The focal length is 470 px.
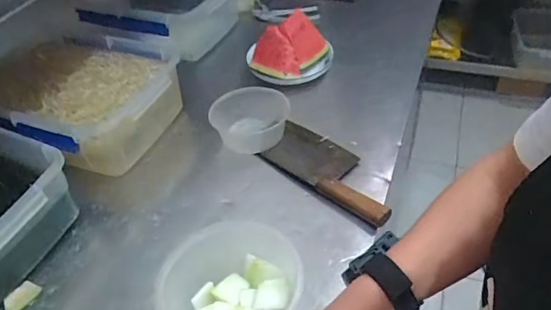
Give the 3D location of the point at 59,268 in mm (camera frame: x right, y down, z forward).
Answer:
(-327, 172, 711)

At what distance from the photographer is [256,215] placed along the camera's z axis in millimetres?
758

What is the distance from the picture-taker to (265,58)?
3.205ft

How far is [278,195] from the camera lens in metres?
0.779

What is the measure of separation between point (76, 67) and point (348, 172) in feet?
2.010

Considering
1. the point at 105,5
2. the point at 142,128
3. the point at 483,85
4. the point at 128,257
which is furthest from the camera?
the point at 483,85

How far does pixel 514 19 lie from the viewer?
219.7 centimetres

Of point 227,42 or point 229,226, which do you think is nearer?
point 229,226

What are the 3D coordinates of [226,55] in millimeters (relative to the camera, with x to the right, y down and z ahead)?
(-122, -248, 1162)

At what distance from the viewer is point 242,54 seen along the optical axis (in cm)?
117.9

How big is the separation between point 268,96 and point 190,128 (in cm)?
16.7

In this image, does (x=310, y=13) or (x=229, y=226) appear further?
(x=310, y=13)

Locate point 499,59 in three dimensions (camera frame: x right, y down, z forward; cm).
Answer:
(107.4, -45.7, 224.7)

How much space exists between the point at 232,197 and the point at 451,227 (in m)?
0.449

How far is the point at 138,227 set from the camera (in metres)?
0.755

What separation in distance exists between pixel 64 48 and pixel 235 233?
627mm

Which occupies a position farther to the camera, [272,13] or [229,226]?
[272,13]

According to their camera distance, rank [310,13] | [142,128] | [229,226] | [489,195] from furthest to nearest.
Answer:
[310,13] → [142,128] → [229,226] → [489,195]

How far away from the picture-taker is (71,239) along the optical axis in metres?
0.746

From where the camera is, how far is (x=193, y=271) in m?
0.623

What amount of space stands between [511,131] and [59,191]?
2066 mm

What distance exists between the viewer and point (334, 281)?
0.650 m

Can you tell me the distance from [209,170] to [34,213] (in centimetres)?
29.6
